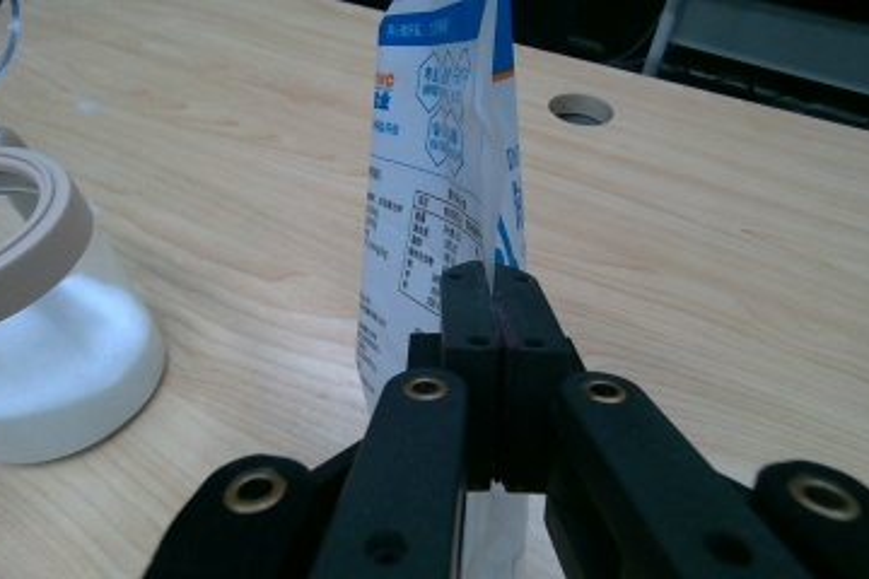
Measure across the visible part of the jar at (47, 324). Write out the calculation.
Real span ≈ 11.1 cm
Edges: (47, 158), (47, 459)
Span in the image = 459 − 158 = 301 px
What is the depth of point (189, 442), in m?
0.21
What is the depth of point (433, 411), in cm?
6.8
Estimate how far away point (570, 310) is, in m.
0.26
